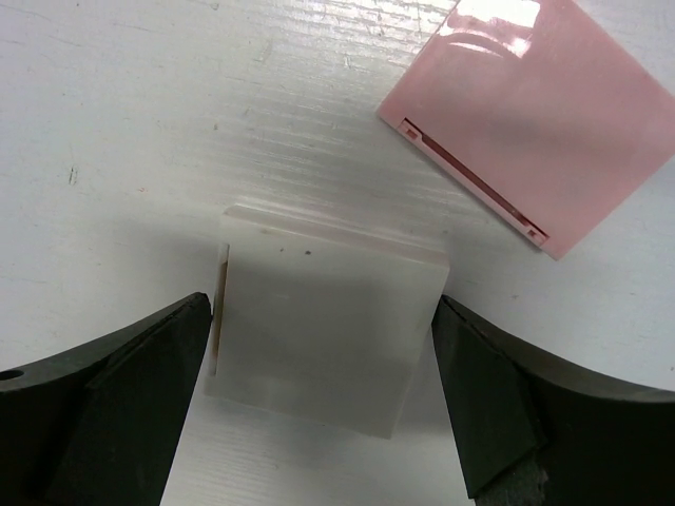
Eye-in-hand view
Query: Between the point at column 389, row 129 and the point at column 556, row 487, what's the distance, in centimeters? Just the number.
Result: 10.0
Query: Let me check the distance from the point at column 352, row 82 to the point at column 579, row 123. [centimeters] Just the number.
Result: 6.6
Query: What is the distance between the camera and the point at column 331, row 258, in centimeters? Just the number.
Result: 13.7
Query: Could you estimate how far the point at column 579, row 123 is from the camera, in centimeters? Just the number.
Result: 11.5
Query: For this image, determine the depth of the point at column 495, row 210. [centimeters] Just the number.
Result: 12.9
